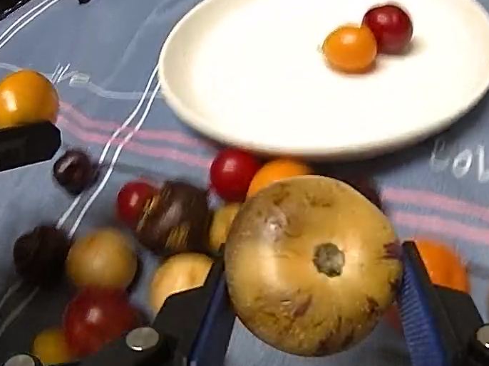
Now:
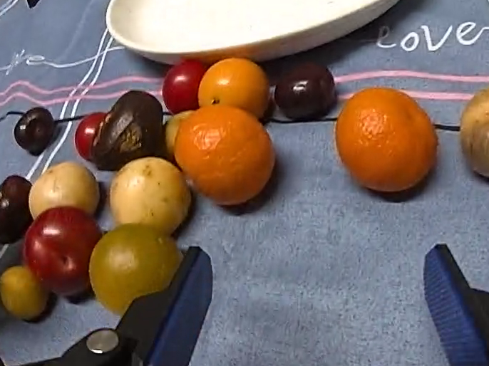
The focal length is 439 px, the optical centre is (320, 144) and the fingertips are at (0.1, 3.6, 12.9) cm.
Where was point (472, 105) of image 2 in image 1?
out of view
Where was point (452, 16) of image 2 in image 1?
out of view
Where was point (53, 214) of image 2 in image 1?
[93, 295]
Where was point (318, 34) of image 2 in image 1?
[377, 146]
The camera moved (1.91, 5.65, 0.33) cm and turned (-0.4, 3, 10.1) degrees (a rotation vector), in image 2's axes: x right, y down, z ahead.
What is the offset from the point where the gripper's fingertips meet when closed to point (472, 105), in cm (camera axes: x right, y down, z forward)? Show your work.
In image 1: out of view, so can't triangulate
Depth ≈ 18.1 cm
Right of the camera ≈ 6.6 cm
Down from the camera ≈ -1.7 cm
Offset = (right, down, depth) − fingertips = (6.6, -1.7, 18.1) − (0.1, 3.6, 12.9) = (6.5, -5.3, 5.2) cm
Between the fingers? no
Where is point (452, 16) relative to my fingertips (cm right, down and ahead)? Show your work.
In image 1: out of view, so can't triangulate
Depth ≈ 26.3 cm
Right of the camera ≈ 8.4 cm
Down from the camera ≈ -8.2 cm
Offset = (right, down, depth) − fingertips = (8.4, -8.2, 26.3) − (0.1, 3.6, 12.9) = (8.3, -11.8, 13.4) cm
Between the fingers? no
